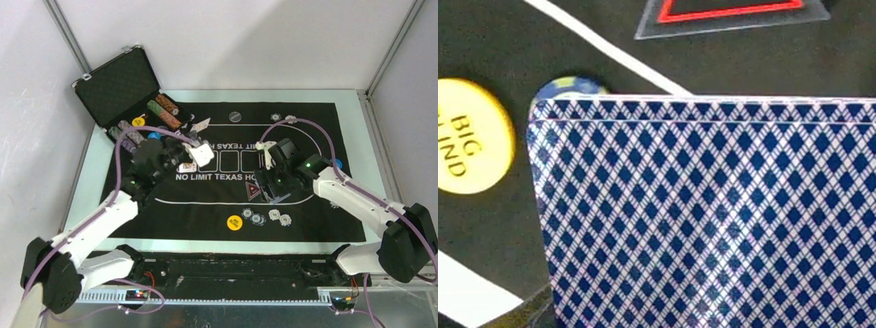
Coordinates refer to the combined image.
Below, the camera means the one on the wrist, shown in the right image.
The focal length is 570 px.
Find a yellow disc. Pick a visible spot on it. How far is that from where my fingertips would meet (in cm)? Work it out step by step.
Where the fingertips would meet: pixel (722, 273), depth ~ 14.9 cm
Yellow disc: pixel (455, 135), depth ~ 24.3 cm
Ahead = object depth - fingertip depth = 24.3 - 14.9 = 9.4 cm
Right of the fingertips ~ -11.5 cm
Down from the fingertips ~ -4.8 cm
Straight-line distance = sqrt(ahead**2 + right**2 + down**2) = sqrt(9.4**2 + (-11.5)**2 + (-4.8)**2) = 15.6 cm
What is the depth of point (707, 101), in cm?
9.5
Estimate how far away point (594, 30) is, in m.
0.225
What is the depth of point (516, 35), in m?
0.229
